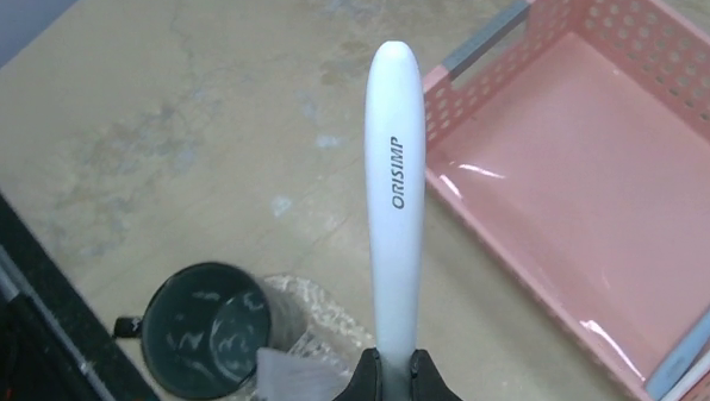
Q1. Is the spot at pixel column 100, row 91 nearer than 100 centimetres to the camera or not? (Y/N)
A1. Y

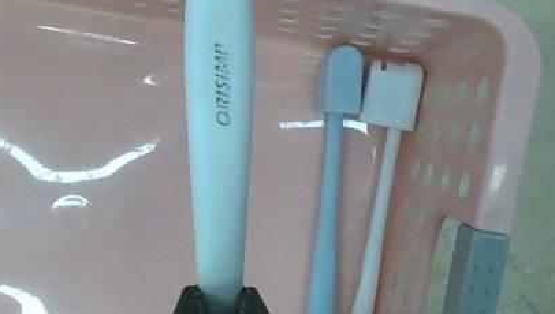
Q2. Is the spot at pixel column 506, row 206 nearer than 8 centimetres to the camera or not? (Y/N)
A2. N

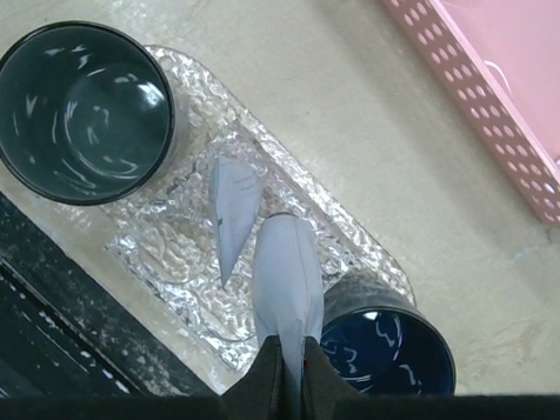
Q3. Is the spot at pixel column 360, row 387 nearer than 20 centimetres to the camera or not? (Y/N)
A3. N

